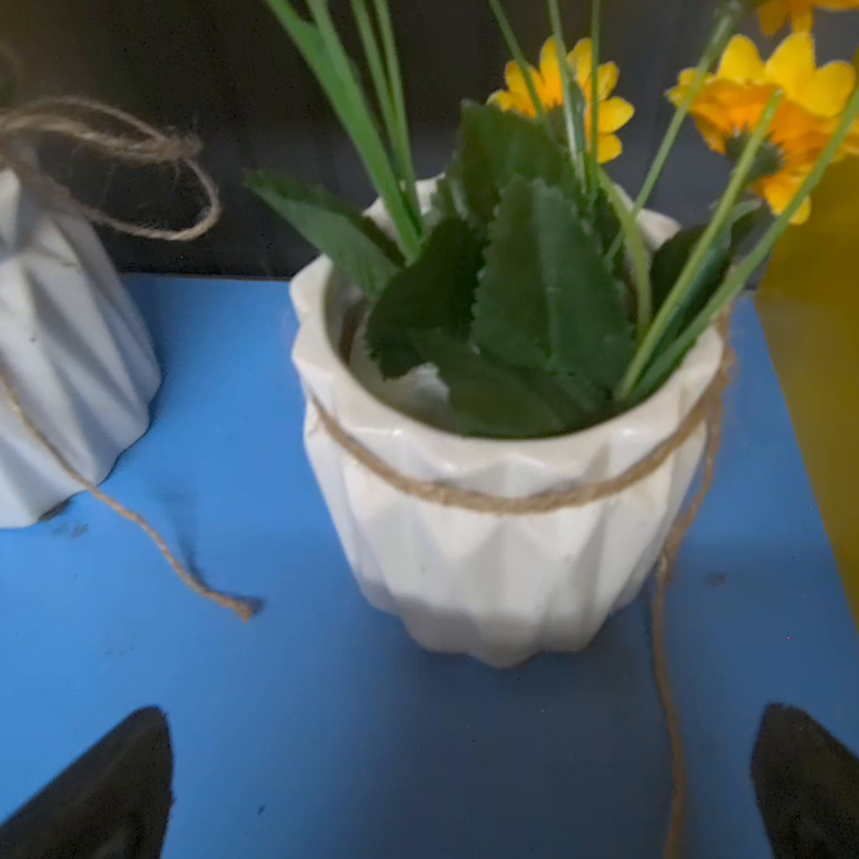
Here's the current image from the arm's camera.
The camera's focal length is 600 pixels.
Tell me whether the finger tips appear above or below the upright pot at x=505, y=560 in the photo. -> below
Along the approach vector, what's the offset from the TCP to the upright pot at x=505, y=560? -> 3.0 cm
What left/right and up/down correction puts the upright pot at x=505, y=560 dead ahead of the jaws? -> 0.5 cm to the right, 0.9 cm up
